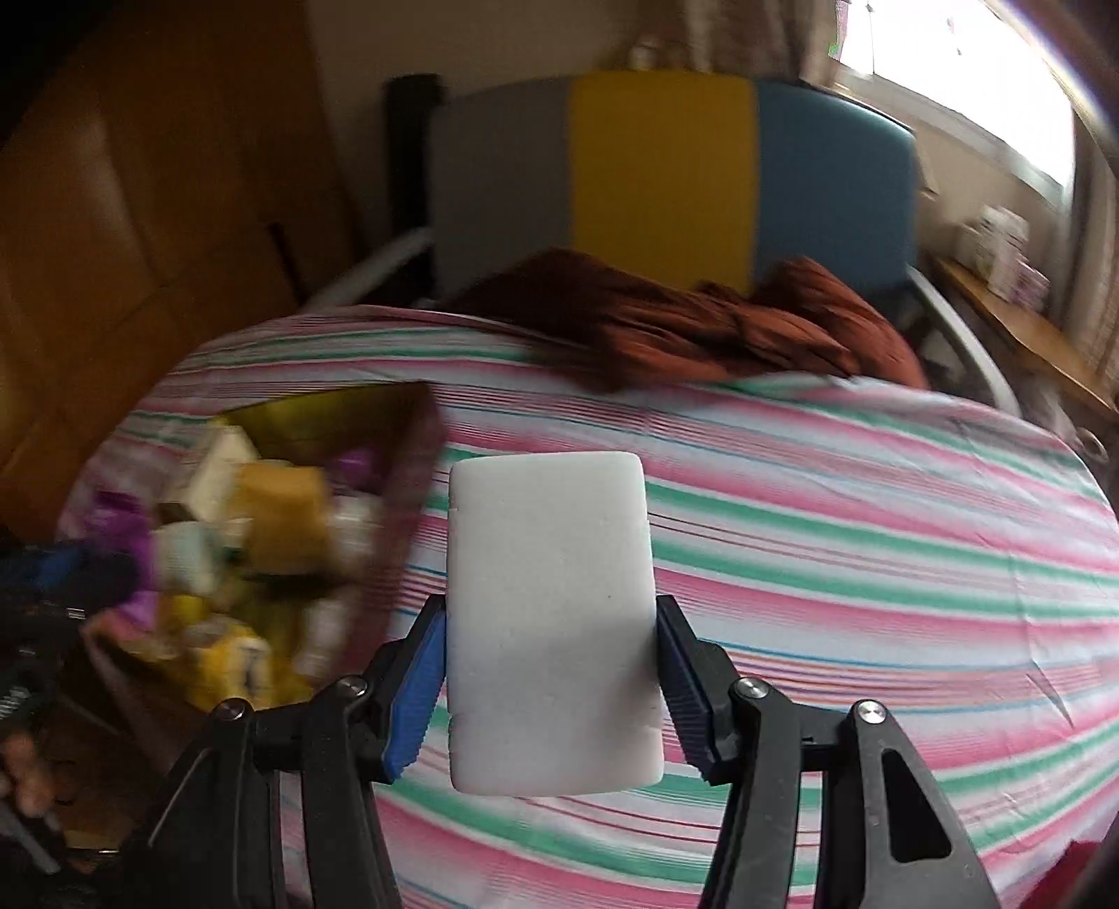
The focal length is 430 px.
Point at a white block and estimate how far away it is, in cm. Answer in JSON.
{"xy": [553, 692], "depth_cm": 10.0}
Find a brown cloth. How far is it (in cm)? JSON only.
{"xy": [638, 333], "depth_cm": 34.2}
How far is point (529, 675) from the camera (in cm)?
10.2
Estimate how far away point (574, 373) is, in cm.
38.2
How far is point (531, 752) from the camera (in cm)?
9.4
